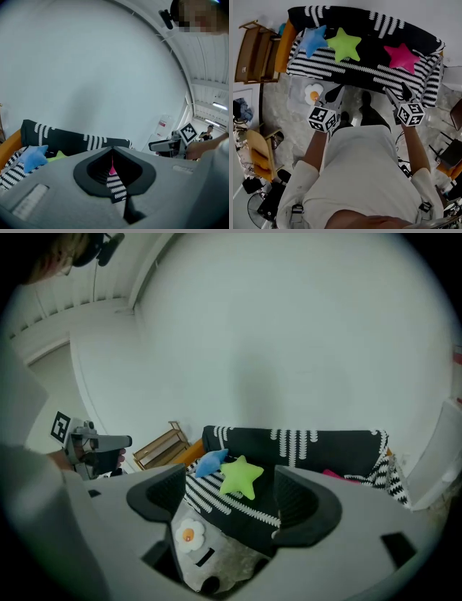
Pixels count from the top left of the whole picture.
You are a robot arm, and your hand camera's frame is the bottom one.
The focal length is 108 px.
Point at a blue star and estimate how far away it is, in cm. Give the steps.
Pixel: (211, 464)
Edge pixels: (195, 470), (227, 454)
Size in the image = sqrt((227 - 195)**2 + (470 - 454)**2) = 36 px
Physical size ~ 30.0 cm
Distance = focal length * physical size / size in the image = 108 * 30.0 / 36 = 90.0 cm
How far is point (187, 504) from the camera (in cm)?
74.4
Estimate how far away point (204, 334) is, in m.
0.71
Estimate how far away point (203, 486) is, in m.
0.79
